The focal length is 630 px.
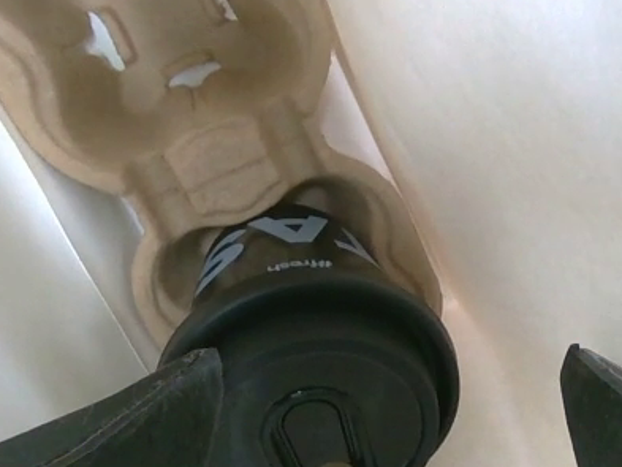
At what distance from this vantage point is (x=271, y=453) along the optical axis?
0.167m

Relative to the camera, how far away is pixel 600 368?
0.117m

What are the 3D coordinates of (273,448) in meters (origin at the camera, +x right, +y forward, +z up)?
(-0.010, 0.167, -0.058)

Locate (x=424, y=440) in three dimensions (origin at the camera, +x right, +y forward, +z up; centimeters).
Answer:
(3.5, 18.3, -6.3)

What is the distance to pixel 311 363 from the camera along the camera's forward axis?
0.167 metres

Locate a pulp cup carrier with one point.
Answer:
[114, 21]

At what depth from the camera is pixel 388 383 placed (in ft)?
0.578

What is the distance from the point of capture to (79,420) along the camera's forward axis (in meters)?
0.101

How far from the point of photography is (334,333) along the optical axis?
0.170 meters

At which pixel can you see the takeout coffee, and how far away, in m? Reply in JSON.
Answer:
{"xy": [328, 401], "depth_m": 0.170}

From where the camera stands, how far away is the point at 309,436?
0.170 m

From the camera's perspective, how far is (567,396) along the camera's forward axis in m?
0.138
